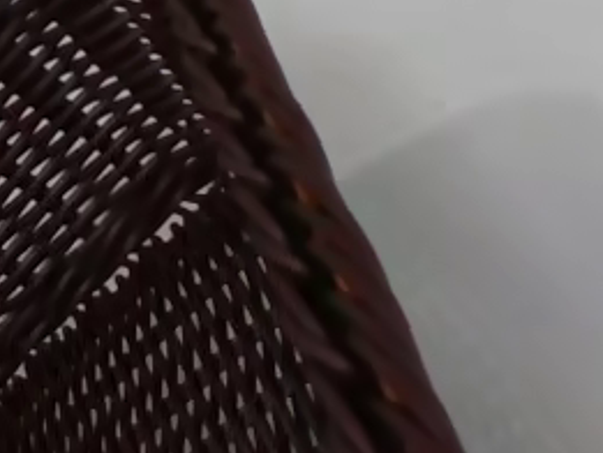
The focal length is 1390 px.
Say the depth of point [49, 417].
The depth is 44.6 cm.

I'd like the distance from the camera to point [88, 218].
It's about 45.4 cm away.

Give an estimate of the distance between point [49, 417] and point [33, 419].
~0.7 cm

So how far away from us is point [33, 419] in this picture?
Depth: 44.9 cm.

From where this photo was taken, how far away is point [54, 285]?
46.1 cm.

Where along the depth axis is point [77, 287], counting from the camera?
I'd estimate 46.3 cm.

